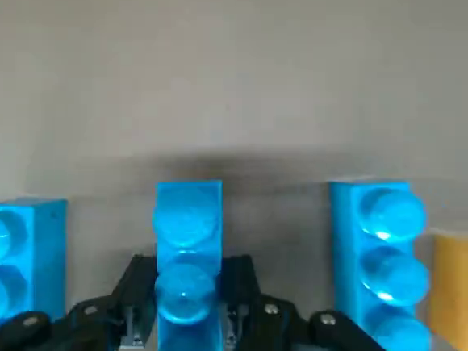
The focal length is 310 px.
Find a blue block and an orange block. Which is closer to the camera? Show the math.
Blue block: at (189, 248), depth ≈ 13.1 cm
Orange block: at (452, 277), depth ≈ 18.8 cm
Comparison: 13.1 < 18.8
Closer: blue block
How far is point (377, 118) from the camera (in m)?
0.20
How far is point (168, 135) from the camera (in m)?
0.21
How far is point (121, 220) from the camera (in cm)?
21.3
